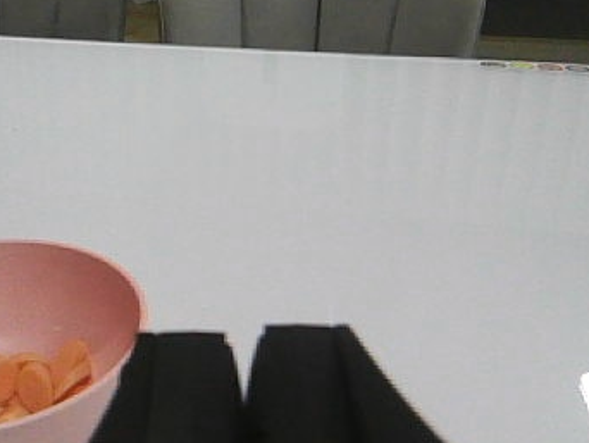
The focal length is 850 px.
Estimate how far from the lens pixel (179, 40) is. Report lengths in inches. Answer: 48.8 in
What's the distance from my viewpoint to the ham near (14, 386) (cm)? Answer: 37.5 cm
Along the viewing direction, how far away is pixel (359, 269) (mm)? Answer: 511 mm
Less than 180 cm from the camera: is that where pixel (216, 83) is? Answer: yes
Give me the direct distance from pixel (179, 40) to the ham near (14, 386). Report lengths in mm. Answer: 932 mm
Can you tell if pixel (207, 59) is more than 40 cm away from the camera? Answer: yes
